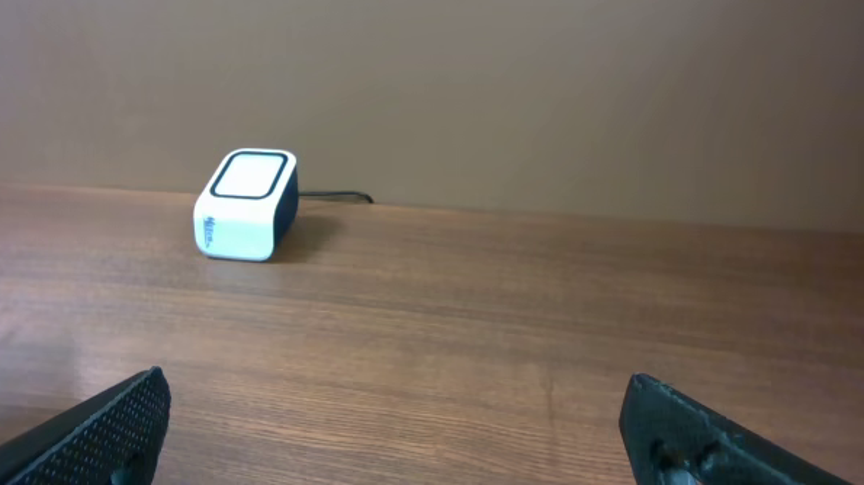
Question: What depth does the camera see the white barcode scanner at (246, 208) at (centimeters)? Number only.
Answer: 48.3

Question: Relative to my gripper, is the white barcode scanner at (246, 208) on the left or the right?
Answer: left

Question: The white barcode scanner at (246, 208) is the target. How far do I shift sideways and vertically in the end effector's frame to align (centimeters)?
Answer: left 15.5, then down 11.7

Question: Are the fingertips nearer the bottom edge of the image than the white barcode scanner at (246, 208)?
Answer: yes

